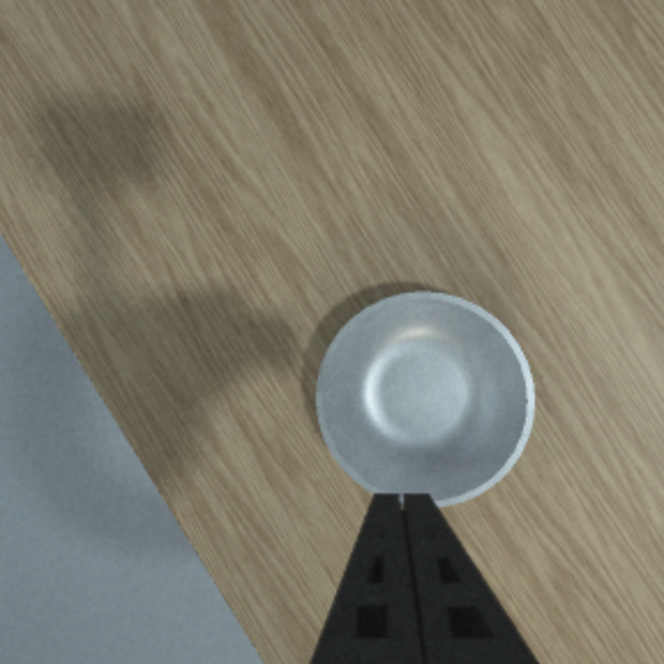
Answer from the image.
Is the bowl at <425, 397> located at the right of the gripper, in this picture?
Yep

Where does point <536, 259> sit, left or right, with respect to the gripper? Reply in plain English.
Point <536, 259>? right.

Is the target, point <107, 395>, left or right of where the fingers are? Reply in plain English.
Should be left.

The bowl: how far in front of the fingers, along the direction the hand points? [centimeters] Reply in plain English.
It's 15.1 centimeters.

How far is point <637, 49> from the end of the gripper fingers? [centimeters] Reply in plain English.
It measures 24.9 centimeters.

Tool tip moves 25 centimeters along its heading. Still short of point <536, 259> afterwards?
Nope

